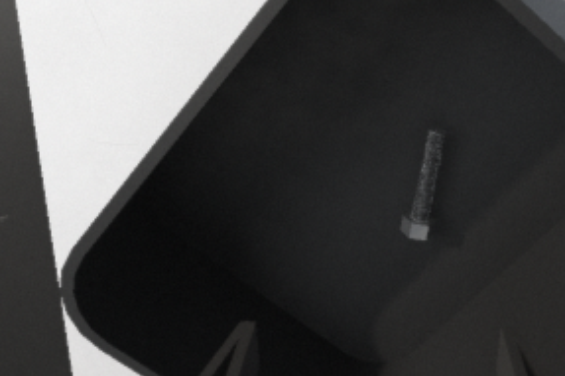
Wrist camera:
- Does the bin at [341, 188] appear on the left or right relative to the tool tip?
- To bring the tool in line with the bin at [341, 188], nudge it left.
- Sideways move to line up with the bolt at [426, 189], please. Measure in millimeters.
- The lateral shift required before the jaws line up with the bolt at [426, 189] is 19mm to the right.
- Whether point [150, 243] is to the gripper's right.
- Nope.
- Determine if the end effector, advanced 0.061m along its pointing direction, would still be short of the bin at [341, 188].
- Yep.
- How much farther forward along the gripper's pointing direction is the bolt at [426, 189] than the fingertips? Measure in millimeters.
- Along where the gripper points, the separation between its tips and the bolt at [426, 189] is 104mm.
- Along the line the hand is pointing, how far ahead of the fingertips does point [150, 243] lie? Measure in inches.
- Along the tool axis, point [150, 243] sits beyond the tool tip by 4in.
